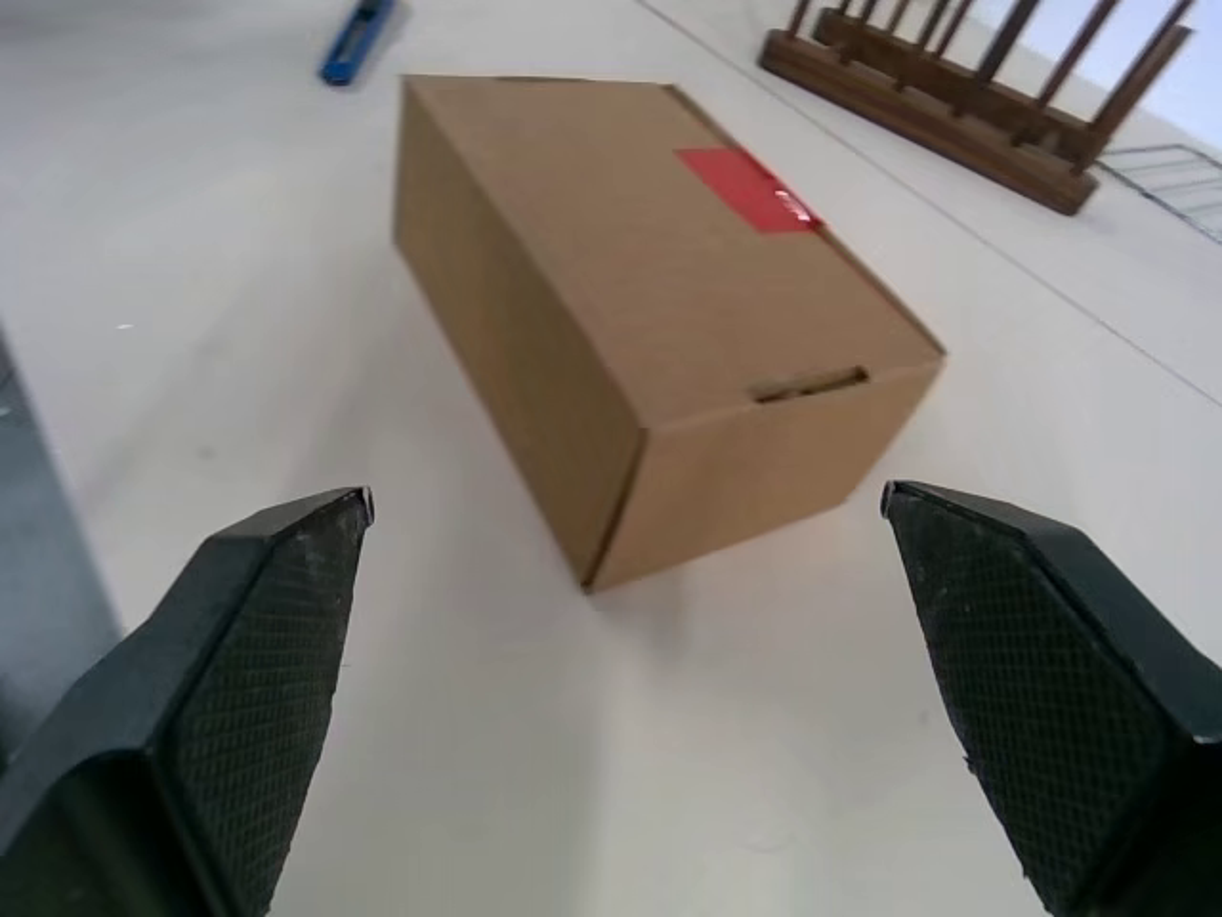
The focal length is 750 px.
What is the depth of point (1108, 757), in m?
0.061
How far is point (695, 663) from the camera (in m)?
0.183
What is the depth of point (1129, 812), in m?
0.059
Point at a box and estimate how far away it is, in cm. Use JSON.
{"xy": [694, 373], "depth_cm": 16.3}
